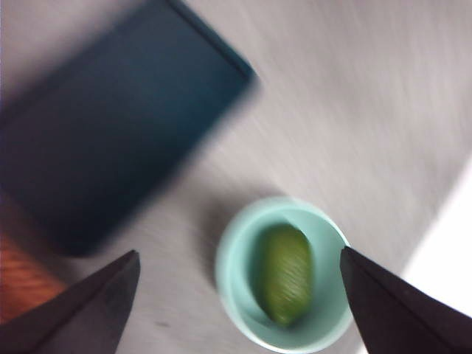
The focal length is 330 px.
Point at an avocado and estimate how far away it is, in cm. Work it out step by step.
Location: (283, 273)
Edges: (278, 323), (291, 225)
Apparent size = √((291 − 278)² + (323 − 225)²) = 99 px
True size ≈ 8.6 cm
Depth = focal length × true size / apparent size = 330 × 8.6 / 99 = 28.7 cm
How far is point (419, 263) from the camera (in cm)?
37.5
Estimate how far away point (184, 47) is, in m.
0.38
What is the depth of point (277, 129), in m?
0.38
